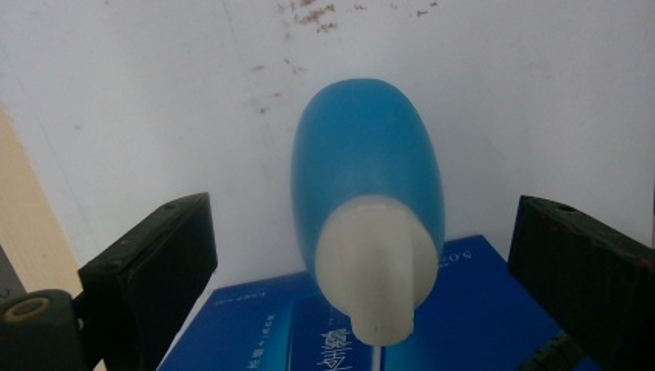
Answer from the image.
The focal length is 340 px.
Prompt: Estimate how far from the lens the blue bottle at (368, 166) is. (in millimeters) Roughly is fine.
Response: The camera is 97 millimeters from the blue bottle at (368, 166).

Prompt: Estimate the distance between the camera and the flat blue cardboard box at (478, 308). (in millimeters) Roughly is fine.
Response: 200 millimeters from the camera.

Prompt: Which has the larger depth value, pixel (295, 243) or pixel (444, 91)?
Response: Pixel (295, 243), I'd say.

